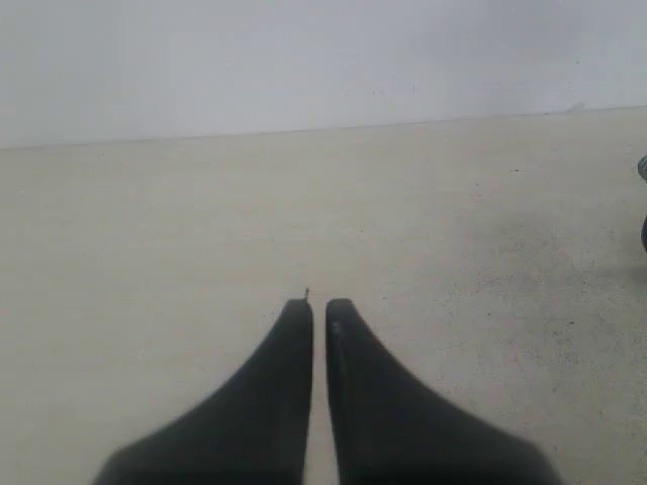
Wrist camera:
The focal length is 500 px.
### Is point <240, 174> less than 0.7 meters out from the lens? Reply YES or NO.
YES

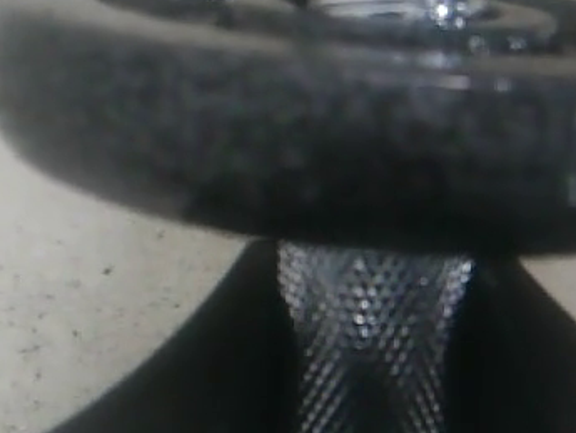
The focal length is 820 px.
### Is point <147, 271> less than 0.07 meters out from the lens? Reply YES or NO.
NO

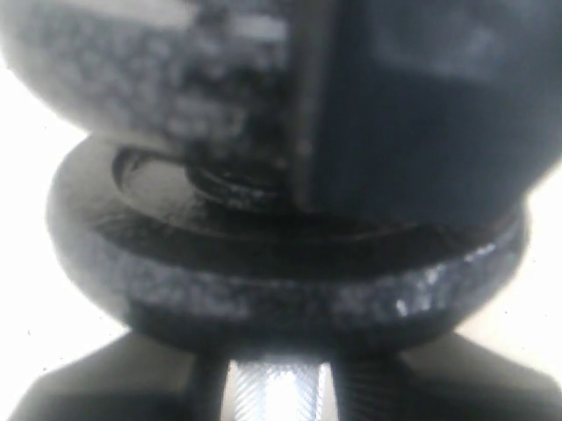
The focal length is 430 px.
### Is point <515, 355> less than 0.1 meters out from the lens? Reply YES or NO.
NO

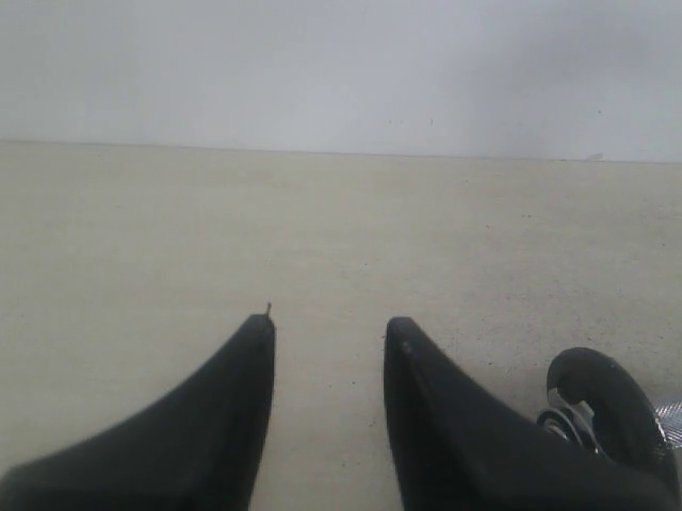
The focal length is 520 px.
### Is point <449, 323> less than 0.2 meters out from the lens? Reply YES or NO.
NO

